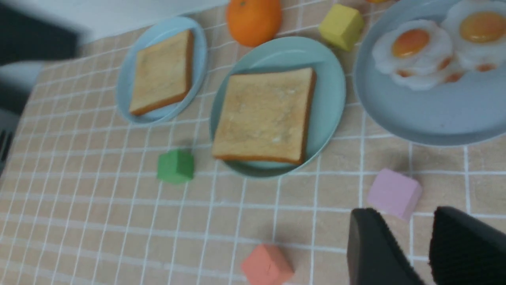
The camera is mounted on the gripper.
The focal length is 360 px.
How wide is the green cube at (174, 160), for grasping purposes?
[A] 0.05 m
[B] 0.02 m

A

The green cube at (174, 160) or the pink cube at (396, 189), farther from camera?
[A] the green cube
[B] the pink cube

A

